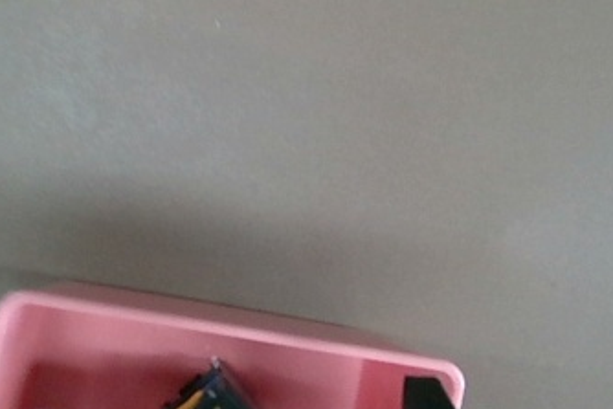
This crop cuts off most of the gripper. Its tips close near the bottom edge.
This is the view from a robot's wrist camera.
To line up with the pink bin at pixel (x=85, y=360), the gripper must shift left.
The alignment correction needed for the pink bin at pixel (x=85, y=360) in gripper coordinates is 50 millimeters to the left and 39 millimeters down.
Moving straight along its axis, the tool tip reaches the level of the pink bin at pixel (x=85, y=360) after 104 millimeters.
